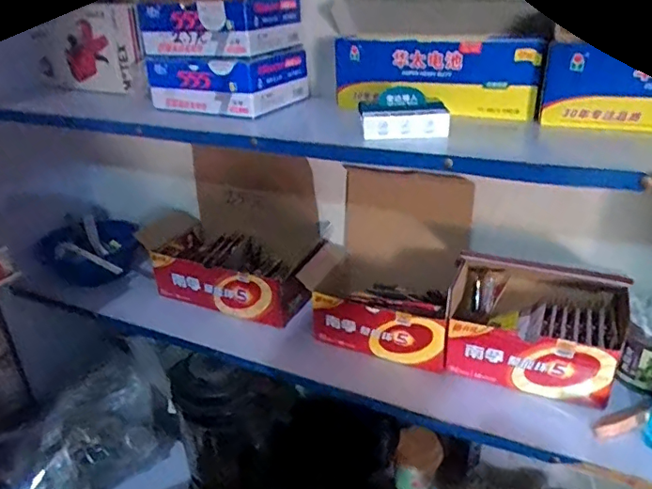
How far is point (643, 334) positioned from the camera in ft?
1.967

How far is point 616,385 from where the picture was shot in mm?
662

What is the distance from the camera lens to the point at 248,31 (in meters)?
0.641

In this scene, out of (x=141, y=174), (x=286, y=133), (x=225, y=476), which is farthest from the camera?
(x=141, y=174)

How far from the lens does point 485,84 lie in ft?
1.983

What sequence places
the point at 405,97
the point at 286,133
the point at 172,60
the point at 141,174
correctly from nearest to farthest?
the point at 405,97, the point at 172,60, the point at 286,133, the point at 141,174

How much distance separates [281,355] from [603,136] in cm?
55.8

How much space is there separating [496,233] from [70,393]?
2.535 ft

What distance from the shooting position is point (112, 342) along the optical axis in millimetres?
927

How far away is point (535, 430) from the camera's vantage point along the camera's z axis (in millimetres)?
664

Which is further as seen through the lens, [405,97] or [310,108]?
[310,108]

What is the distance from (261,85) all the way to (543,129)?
34.0 centimetres

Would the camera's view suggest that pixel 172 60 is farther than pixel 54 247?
No

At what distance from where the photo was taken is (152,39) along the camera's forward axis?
28.39 inches

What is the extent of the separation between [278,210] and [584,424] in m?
0.617

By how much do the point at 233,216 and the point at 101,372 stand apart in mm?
362

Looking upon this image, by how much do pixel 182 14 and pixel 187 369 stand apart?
506mm

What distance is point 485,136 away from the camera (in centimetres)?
60.2

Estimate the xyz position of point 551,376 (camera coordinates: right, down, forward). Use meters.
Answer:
(0.275, 0.161, 0.641)

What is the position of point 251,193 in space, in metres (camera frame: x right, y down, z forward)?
(-0.137, -0.094, 0.964)

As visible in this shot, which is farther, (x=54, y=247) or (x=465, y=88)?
(x=54, y=247)

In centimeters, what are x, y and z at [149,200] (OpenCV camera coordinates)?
(-37.5, -9.3, 111.8)

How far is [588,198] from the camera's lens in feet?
2.287
